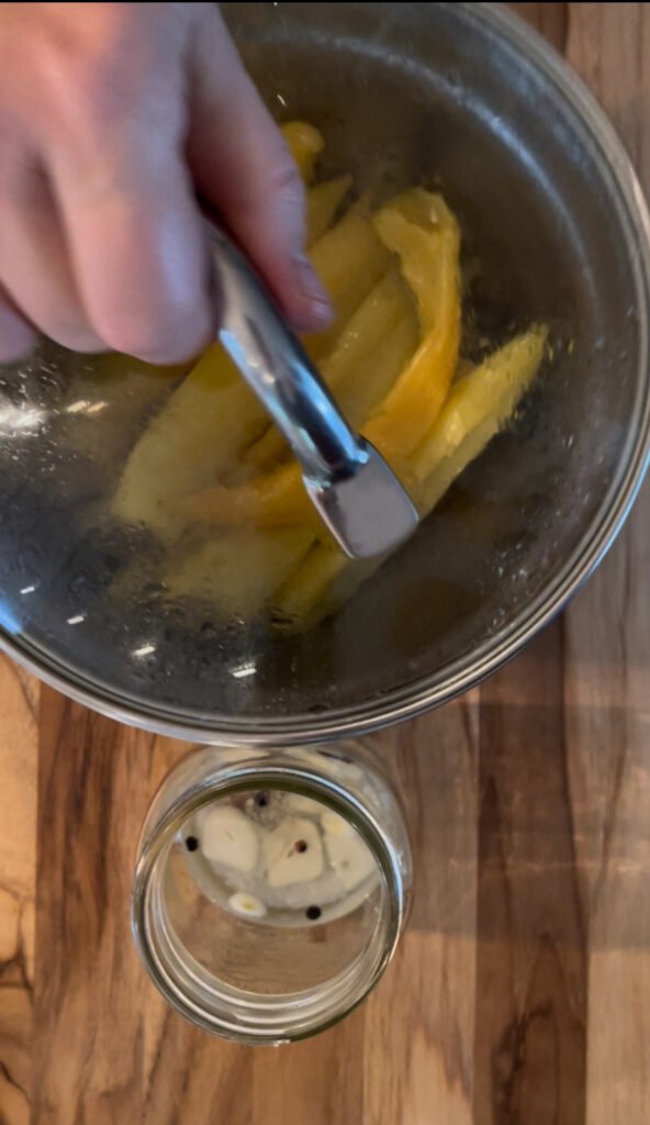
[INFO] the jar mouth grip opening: 3.3 inches.
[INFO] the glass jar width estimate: 3.4 inches.
